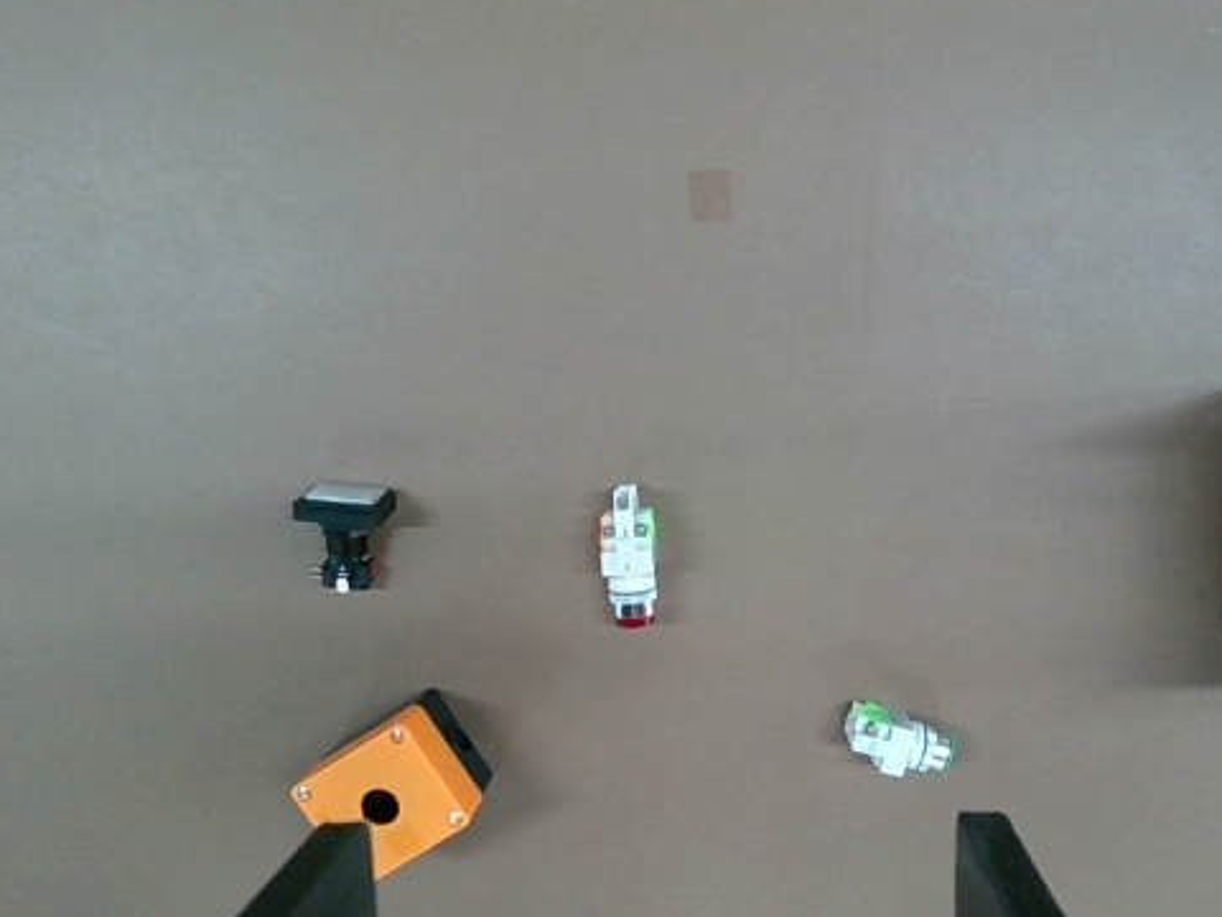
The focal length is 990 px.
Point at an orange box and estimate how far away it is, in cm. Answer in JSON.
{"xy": [411, 775], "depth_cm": 55.0}
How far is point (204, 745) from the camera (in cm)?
61.3
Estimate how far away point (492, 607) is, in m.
0.606
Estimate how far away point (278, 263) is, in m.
0.577
